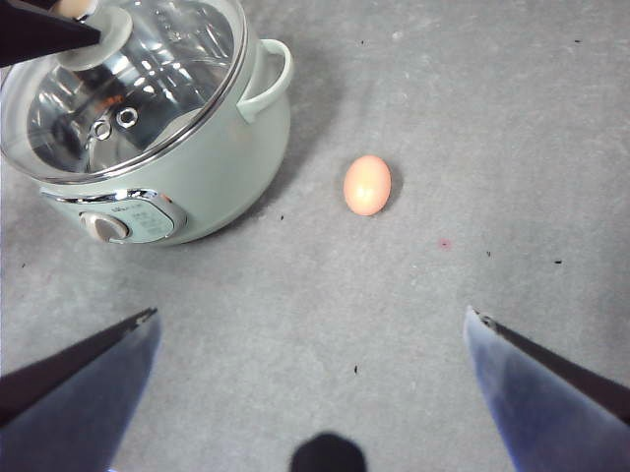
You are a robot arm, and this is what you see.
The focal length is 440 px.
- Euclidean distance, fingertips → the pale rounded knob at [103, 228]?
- 299 mm
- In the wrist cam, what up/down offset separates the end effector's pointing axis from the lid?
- 26 mm up
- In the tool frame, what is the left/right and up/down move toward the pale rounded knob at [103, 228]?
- 181 mm left and 57 mm down
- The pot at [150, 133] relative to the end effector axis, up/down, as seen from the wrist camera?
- 1 mm up
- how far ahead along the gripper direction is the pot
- 369 mm
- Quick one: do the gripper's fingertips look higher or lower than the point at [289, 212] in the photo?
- lower
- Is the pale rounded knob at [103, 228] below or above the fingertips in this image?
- above
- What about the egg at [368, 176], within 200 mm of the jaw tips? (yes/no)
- no
